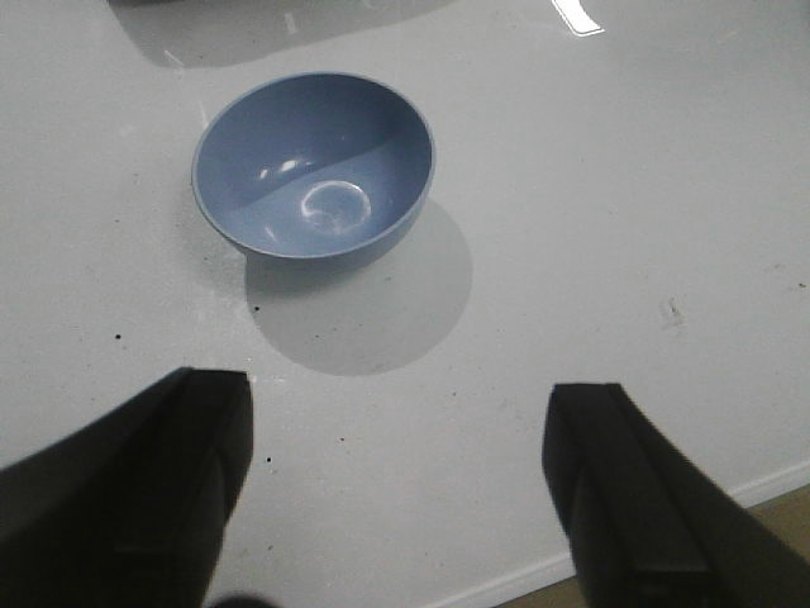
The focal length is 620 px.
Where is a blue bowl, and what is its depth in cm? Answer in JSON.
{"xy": [313, 170], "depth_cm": 40.7}
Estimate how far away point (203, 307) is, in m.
0.366
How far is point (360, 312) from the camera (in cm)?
36.0
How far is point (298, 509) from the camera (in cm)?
30.5
